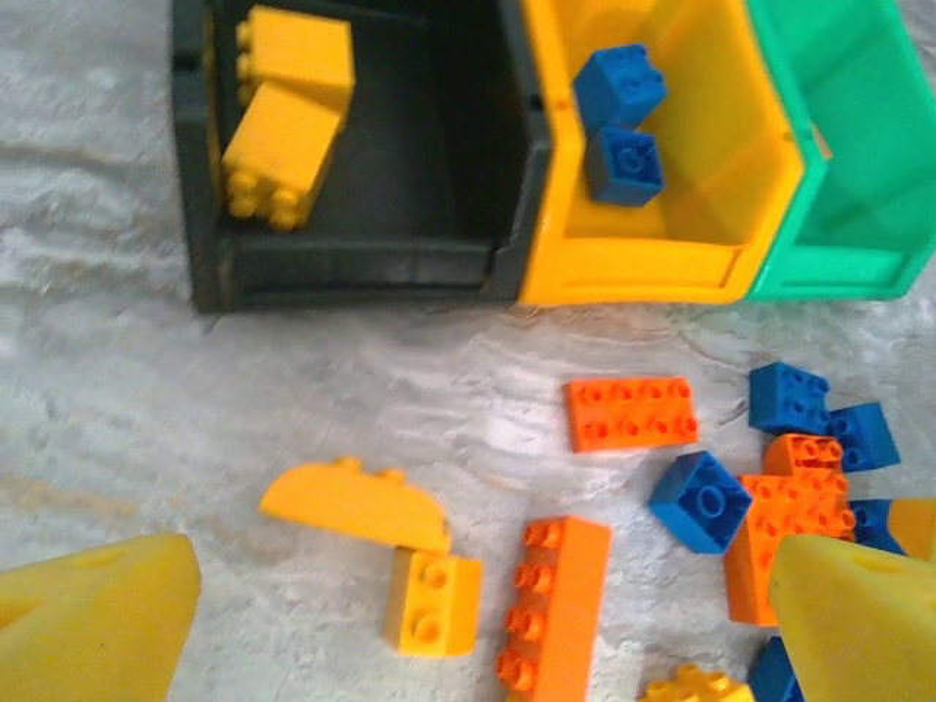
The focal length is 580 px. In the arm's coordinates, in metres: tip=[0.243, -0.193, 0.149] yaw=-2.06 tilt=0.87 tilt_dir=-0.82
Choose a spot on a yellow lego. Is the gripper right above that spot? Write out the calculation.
Yellow lego: pixel (433, 603)
Going straight down, the gripper lands at: (352, 568)
Offset right in the image ~ 0.022 m
Offset up in the image ~ -0.012 m
Image right, in the arm's axes = (cos(yaw), sin(yaw)) = (cos(-2.06), sin(-2.06)) = (-0.470, -0.883)
Image up, in the arm's axes = (-sin(yaw), cos(yaw)) = (0.883, -0.470)
Move = offset right * image right + offset up * image up = 0.022 * (-0.470, -0.883) + (-0.012) * (0.883, -0.470) = (-0.021, -0.014) m
Target = tip + move = (0.243, -0.193) + (-0.021, -0.014) = (0.222, -0.207) m
Length of the move = sqrt((-0.021)**2 + (-0.014)**2) = 0.025 m
Lined up (within 0.02 m)? 0.025 >= 0.02, so no
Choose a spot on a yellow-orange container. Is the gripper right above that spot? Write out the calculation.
Yellow-orange container: pixel (691, 247)
Going straight down, the gripper lands at: (352, 568)
Offset right in the image ~ 0.130 m
Offset up in the image ~ 0.132 m
Image right, in the arm's axes = (cos(yaw), sin(yaw)) = (cos(-2.06), sin(-2.06)) = (-0.470, -0.883)
Image up, in the arm's axes = (-sin(yaw), cos(yaw)) = (0.883, -0.470)
Move = offset right * image right + offset up * image up = 0.130 * (-0.470, -0.883) + 0.132 * (0.883, -0.470) = (0.055, -0.177) m
Target = tip + move = (0.243, -0.193) + (0.055, -0.177) = (0.298, -0.370) m
Length of the move = sqrt(0.055**2 + (-0.177)**2) = 0.185 m
Lined up (within 0.02 m)? 0.185 >= 0.02, so no
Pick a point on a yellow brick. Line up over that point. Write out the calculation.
Yellow brick: pixel (278, 154)
Going straight down, the gripper lands at: (352, 568)
Offset right in the image ~ -0.044 m
Offset up in the image ~ 0.142 m
Image right, in the arm's axes = (cos(yaw), sin(yaw)) = (cos(-2.06), sin(-2.06)) = (-0.470, -0.883)
Image up, in the arm's axes = (-sin(yaw), cos(yaw)) = (0.883, -0.470)
Move = offset right * image right + offset up * image up = -0.044 * (-0.470, -0.883) + 0.142 * (0.883, -0.470) = (0.146, -0.028) m
Target = tip + move = (0.243, -0.193) + (0.146, -0.028) = (0.389, -0.221) m
Length of the move = sqrt(0.146**2 + (-0.028)**2) = 0.149 m
Lined up to begin with (within 0.02 m)? 0.149 >= 0.02, so no
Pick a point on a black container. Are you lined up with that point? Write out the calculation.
Black container: pixel (427, 205)
Going straight down, the gripper lands at: (352, 568)
Offset right in the image ~ 0.022 m
Offset up in the image ~ 0.155 m
Image right, in the arm's axes = (cos(yaw), sin(yaw)) = (cos(-2.06), sin(-2.06)) = (-0.470, -0.883)
Image up, in the arm's axes = (-sin(yaw), cos(yaw)) = (0.883, -0.470)
Move = offset right * image right + offset up * image up = 0.022 * (-0.470, -0.883) + 0.155 * (0.883, -0.470) = (0.127, -0.092) m
Target = tip + move = (0.243, -0.193) + (0.127, -0.092) = (0.370, -0.285) m
Length of the move = sqrt(0.127**2 + (-0.092)**2) = 0.157 m
Lined up (within 0.02 m)? 0.157 >= 0.02, so no
